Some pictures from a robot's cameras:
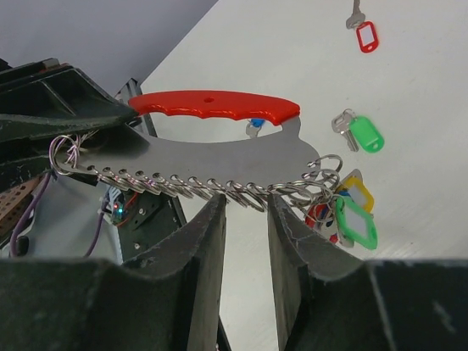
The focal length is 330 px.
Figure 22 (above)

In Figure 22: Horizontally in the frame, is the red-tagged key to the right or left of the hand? Right.
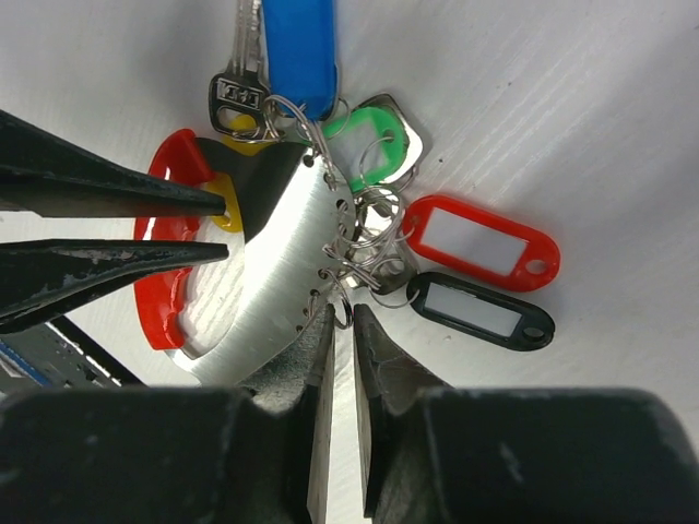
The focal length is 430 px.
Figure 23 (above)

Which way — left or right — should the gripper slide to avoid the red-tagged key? Left.
